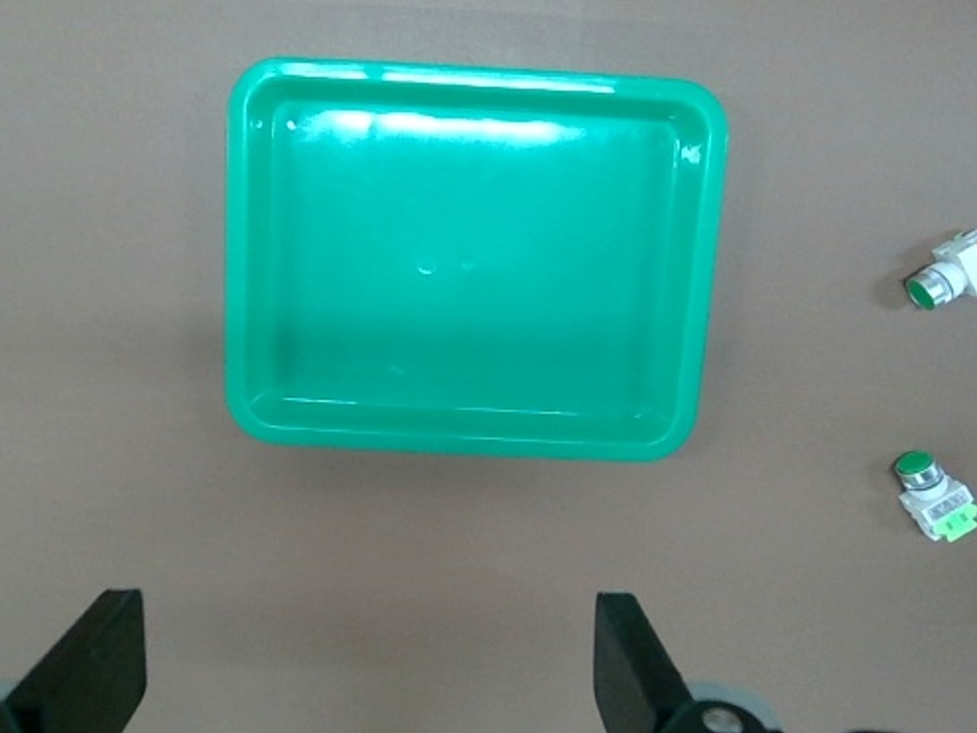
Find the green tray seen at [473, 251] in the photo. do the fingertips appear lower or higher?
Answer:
lower
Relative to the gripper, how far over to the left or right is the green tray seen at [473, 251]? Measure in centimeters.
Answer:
right by 5
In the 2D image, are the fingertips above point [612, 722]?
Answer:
yes
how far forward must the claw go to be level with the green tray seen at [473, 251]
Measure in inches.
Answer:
15
